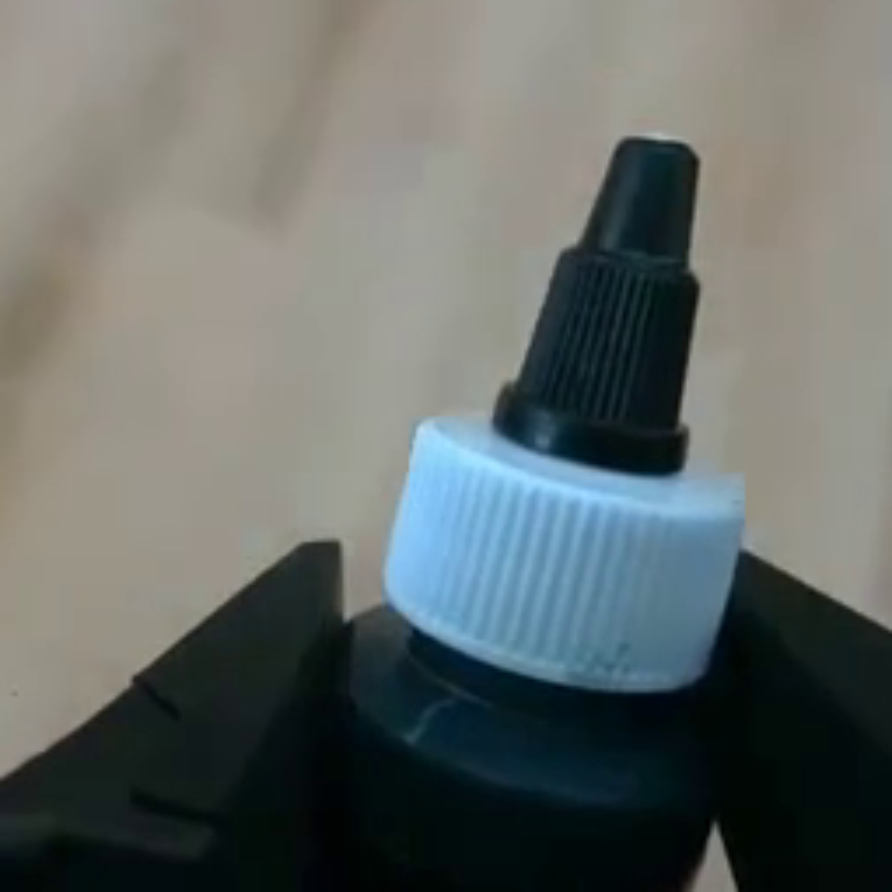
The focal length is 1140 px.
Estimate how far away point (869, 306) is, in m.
0.32
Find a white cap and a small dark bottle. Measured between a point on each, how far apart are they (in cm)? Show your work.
White cap: pixel (561, 561), depth ~ 8.0 cm
Small dark bottle: pixel (522, 792), depth ~ 7.7 cm
Gap in the image plane ~ 1.5 cm
Depth gap = 8.0 - 7.7 = 0.3 cm
Total distance = sqrt(gap in the image plane**2 + depth gap**2) = sqrt(1.5**2 + 0.3**2) = 1.5 cm
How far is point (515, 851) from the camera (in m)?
0.08
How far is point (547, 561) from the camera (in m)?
0.08
